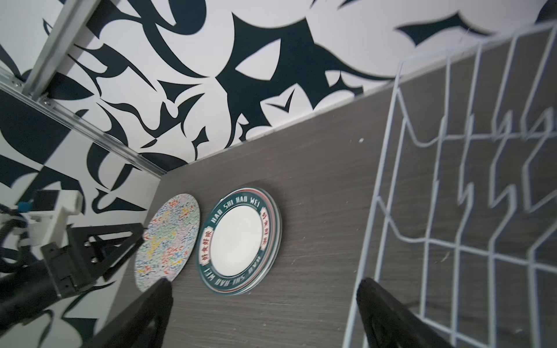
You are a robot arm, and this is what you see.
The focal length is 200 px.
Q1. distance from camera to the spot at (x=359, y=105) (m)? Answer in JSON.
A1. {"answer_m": 0.418}

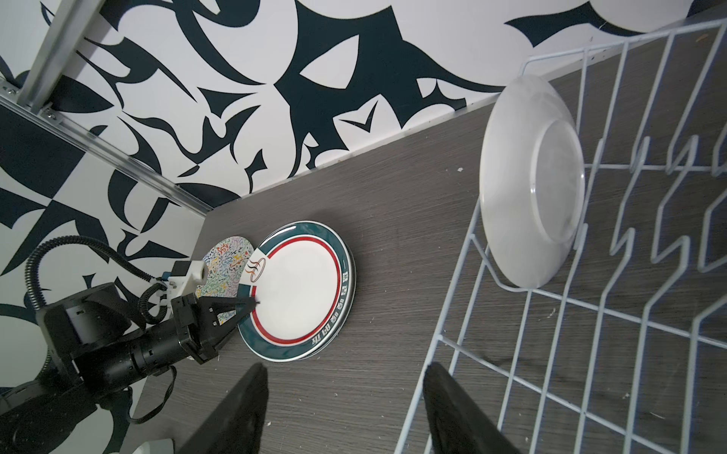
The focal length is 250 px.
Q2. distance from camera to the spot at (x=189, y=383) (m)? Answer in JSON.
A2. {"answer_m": 0.495}

